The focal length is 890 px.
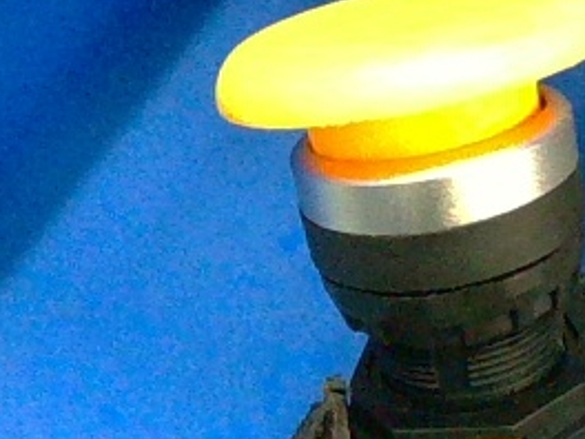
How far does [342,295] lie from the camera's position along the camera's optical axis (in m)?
0.09

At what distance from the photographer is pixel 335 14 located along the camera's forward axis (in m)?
0.09

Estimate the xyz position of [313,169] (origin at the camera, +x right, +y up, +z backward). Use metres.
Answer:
(0.002, 0.005, -0.086)

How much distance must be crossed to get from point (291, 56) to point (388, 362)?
0.108 ft

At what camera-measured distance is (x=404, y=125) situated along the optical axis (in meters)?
0.08

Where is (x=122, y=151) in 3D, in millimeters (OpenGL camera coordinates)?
(-71, 29, -390)

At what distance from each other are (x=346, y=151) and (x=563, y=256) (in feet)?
0.08

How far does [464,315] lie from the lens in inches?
3.30

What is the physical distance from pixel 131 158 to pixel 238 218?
51mm

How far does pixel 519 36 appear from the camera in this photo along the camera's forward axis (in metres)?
0.08

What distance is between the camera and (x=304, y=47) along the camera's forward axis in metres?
0.08

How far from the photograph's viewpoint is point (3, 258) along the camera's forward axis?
35.2cm

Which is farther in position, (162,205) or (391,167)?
(162,205)

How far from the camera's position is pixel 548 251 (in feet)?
0.27

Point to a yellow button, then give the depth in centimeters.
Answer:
[435,244], 8.1 centimeters

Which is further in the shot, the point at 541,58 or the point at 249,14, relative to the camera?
the point at 249,14
